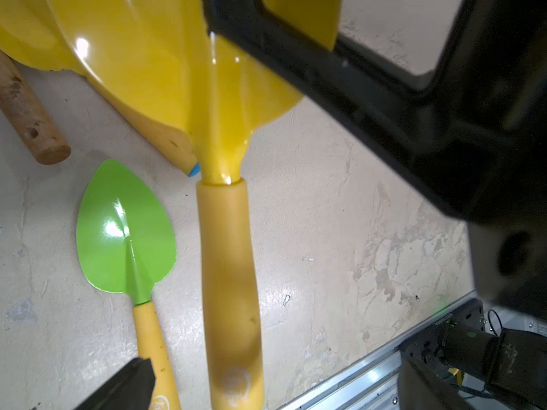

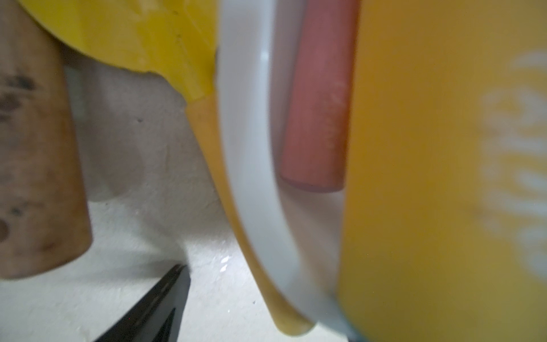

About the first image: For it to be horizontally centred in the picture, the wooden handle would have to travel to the right.
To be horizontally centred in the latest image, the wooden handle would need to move right.
